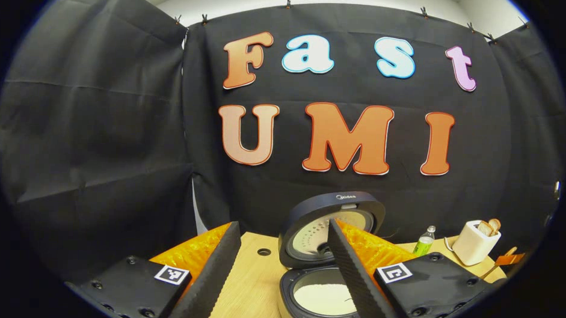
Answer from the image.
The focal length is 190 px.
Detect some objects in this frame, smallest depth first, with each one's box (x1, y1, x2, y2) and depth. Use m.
- green bottle: [413, 225, 435, 256]; 0.428 m
- orange letter sign: [420, 112, 455, 176]; 0.622 m
- orange letter sign: [302, 103, 394, 175]; 0.714 m
- orange letter sign: [223, 32, 273, 90]; 0.869 m
- orange letter sign: [218, 105, 279, 165]; 0.908 m

